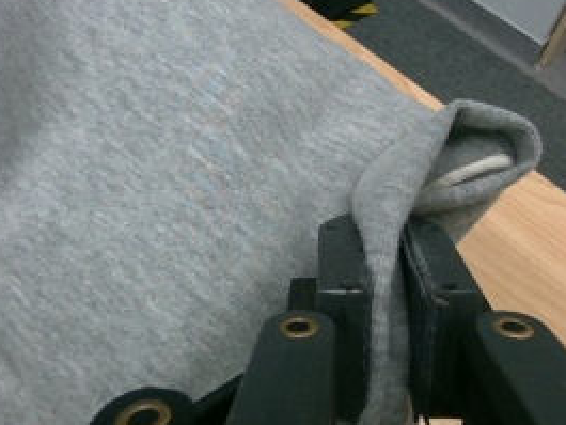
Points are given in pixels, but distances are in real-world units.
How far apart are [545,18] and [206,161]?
154.6cm

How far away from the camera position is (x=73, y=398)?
3.72 inches

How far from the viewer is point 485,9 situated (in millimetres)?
1451

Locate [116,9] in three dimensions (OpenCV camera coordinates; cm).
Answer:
(-4.9, -6.0, 14.5)

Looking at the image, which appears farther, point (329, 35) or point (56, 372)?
point (329, 35)

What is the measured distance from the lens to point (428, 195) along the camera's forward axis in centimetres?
9.9

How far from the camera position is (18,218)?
0.115 meters

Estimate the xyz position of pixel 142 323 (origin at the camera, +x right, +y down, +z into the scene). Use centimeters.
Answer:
(-2.8, 2.3, 9.7)

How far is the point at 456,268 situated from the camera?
7.6 cm

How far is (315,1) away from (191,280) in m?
1.618

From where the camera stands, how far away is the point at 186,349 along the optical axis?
0.094m

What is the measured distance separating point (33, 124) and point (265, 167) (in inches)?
2.52

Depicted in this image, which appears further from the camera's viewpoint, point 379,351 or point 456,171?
point 456,171

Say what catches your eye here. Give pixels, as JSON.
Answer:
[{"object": "folded hem", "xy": [438, 161]}]

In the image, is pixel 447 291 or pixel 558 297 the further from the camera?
pixel 558 297

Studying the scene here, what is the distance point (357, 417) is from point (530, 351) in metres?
0.030

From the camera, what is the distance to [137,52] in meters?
0.138

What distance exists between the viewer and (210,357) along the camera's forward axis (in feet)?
0.308
